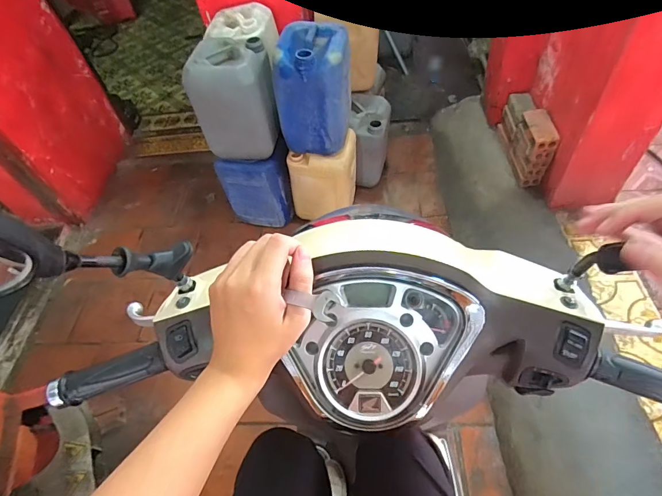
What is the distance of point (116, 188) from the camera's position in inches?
80.54

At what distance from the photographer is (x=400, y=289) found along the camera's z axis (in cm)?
36.1

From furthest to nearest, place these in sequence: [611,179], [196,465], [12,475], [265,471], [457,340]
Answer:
[611,179], [12,475], [265,471], [457,340], [196,465]

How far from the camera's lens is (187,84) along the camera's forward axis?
51.76 inches

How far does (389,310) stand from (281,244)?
125 mm

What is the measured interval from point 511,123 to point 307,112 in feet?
3.529

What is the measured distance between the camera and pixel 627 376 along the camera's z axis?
354 mm

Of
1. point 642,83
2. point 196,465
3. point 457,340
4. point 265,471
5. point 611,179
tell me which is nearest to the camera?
point 196,465

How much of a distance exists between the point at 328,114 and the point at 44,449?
52.22 inches

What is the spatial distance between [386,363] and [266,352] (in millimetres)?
121

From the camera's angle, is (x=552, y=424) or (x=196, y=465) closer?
(x=196, y=465)

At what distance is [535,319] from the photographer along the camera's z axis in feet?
1.135

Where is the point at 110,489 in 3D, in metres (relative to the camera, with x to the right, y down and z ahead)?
(-0.142, 0.156, 0.246)

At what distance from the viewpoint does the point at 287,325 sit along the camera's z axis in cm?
31.7

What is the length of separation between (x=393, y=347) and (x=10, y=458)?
1.212m

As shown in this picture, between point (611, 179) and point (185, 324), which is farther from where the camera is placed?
point (611, 179)

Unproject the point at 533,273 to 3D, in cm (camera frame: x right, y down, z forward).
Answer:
(20.4, 2.6, 38.6)

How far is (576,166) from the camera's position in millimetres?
1529

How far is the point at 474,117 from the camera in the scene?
2.113 meters

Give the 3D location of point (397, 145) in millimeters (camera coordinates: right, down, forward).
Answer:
(368, -569, 2127)

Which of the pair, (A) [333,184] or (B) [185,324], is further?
(A) [333,184]

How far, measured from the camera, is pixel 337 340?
0.374 metres

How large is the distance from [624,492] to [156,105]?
2.909 meters
